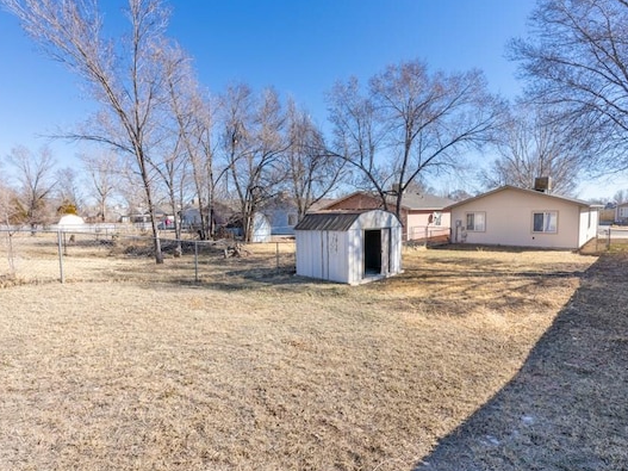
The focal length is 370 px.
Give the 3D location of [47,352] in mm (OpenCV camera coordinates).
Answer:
(-3352, 1472, 4672)

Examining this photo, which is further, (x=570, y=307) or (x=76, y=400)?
(x=570, y=307)

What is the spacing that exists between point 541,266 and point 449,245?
8.27 meters

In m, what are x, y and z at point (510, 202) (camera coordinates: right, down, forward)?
(10.52, -1.77, 19.40)

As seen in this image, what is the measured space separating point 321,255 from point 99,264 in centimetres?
900

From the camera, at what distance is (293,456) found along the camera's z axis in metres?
2.61

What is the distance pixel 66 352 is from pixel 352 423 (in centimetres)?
382

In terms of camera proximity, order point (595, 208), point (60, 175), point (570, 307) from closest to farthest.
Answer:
point (570, 307)
point (595, 208)
point (60, 175)

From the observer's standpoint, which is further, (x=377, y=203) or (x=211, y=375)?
(x=377, y=203)

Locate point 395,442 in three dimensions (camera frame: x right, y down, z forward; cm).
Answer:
(62, 159, 277)

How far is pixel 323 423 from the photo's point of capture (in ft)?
9.95

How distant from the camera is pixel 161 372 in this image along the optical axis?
13.4ft

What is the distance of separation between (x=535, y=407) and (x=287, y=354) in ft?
8.95

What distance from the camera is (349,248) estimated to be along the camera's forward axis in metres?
9.37

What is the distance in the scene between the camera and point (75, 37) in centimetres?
1241

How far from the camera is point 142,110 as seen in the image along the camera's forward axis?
13765 mm

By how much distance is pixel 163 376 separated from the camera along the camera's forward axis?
3.99 m

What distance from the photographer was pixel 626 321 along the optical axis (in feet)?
19.3

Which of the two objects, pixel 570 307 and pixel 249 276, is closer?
pixel 570 307

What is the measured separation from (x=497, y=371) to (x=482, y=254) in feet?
42.6

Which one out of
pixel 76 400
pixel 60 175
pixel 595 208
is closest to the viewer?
pixel 76 400

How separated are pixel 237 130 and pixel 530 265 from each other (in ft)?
55.4

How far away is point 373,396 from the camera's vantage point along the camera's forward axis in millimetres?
3517
